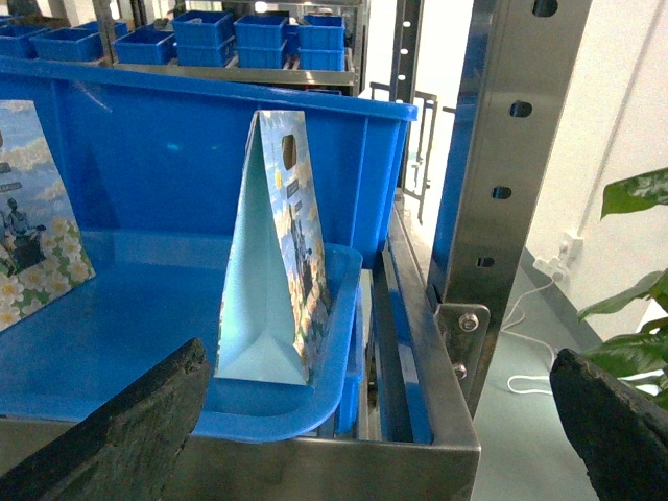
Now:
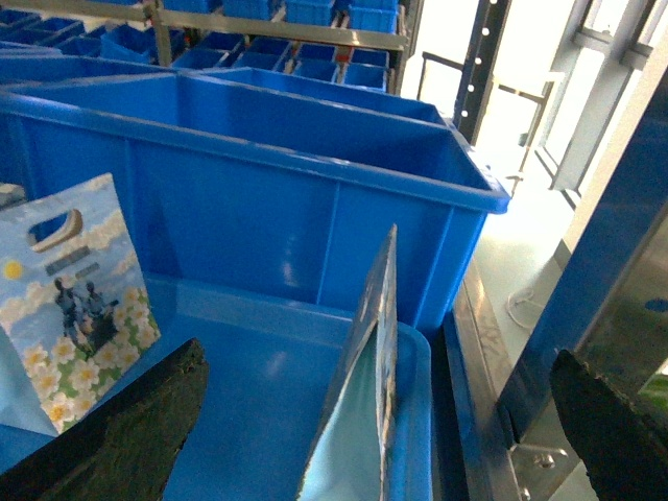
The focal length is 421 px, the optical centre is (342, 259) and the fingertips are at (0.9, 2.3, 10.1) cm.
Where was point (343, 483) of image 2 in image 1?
[266, 336]
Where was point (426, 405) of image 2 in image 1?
[354, 288]
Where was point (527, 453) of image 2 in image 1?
[451, 314]
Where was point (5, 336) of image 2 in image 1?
out of view
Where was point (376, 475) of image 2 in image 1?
[292, 321]
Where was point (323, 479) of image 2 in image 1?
[243, 330]
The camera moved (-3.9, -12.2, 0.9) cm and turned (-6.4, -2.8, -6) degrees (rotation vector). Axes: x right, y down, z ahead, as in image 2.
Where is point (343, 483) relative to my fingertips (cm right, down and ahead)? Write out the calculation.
Match in image 1: (266, 336)
Lens distortion: small
Corrected for the turn = (266, 336) rotated by (6.4, 2.8, 6) degrees = (283, 281)
Shift in y = 281 - 483 = -202 px
Pixels from centre = 281 - 259 = 22 px
Depth = (focal length × move down - pixels from centre × move ahead) / shift = (421 × (-12.2) - 22 × 0.9) / (-202) = (-5136.2 - 19.8) / (-202) = -5156 / (-202) = 25.5 cm
Right of the camera = (x - centre x) × depth / focal length = (343 - 342) × 25.5 / 421 = 0.1 cm
Down from the camera = (y - centre y) × depth / focal length = (483 - 259) × 25.5 / 421 = 13.6 cm
Offset = (right, down, depth) - fingertips = (0.1, 13.6, 25.5) - (0.9, 2.3, 10.1) = (-0.8, 11.3, 15.4) cm
Between the fingers? no
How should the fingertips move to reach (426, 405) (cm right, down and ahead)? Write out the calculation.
Match in image 1: (354, 288)
Lens distortion: small
Corrected for the turn = (354, 288) rotated by (6.4, 2.8, 6) degrees = (374, 243)
Shift in y = 243 - 405 = -162 px
Pixels from centre = 243 - 259 = -16 px
Depth = (focal length × move down - pixels from centre × move ahead) / shift = (421 × (-12.2) - (-16) × 0.9) / (-162) = (-5136.2 - (-14.4)) / (-162) = -5121.8 / (-162) = 31.6 cm
Right of the camera = (x - centre x) × depth / focal length = (426 - 342) × 31.6 / 421 = 6.3 cm
Down from the camera = (y - centre y) × depth / focal length = (405 - 259) × 31.6 / 421 = 11.0 cm
Offset = (right, down, depth) - fingertips = (6.3, 11.0, 31.6) - (0.9, 2.3, 10.1) = (5.4, 8.7, 21.5) cm
Between the fingers? no
